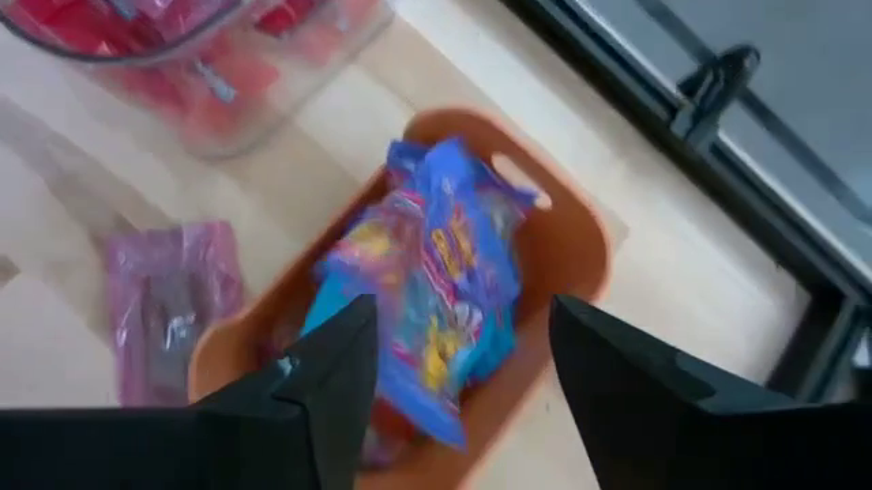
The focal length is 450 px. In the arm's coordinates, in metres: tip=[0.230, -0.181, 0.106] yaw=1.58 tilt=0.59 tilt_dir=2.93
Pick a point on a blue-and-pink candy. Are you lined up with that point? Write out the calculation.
Blue-and-pink candy: at (436, 285)
Spot straight below the gripper: (441, 325)
Gap right in the picture ≈ -0.002 m
Gap up in the picture ≈ 0.015 m
Picture right, in the arm's axes = (cos(yaw), sin(yaw)) = (cos(1.58), sin(1.58)) = (-0.009, 1.000)
Picture up, in the arm's axes = (-sin(yaw), cos(yaw)) = (-1.000, -0.009)
Move = gap right × picture right + gap up × picture up = -0.002 × (-0.009, 1.000) + 0.015 × (-1.000, -0.009) = (-0.015, -0.002) m
New position = tip + move = (0.230, -0.181) + (-0.015, -0.002) = (0.215, -0.183) m
Length of the move = √((-0.015)² + (-0.002)²) = 0.015 m
Lined up (within 0.02 m)? 0.015 < 0.02, so yes
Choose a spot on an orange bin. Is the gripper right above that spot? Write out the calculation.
Orange bin: at (572, 204)
Spot straight below the gripper: (441, 325)
Gap right in the picture ≈ 0.056 m
Gap up in the picture ≈ 0.051 m
Picture right, in the arm's axes = (cos(yaw), sin(yaw)) = (cos(1.58), sin(1.58)) = (-0.009, 1.000)
Picture up, in the arm's axes = (-sin(yaw), cos(yaw)) = (-1.000, -0.009)
Move = gap right × picture right + gap up × picture up = 0.056 × (-0.009, 1.000) + 0.051 × (-1.000, -0.009) = (-0.052, 0.056) m
New position = tip + move = (0.230, -0.181) + (-0.052, 0.056) = (0.178, -0.125) m
Length of the move = √((-0.052)² + 0.056²) = 0.076 m
Lined up (within 0.02 m)? 0.076 ≥ 0.02, so no
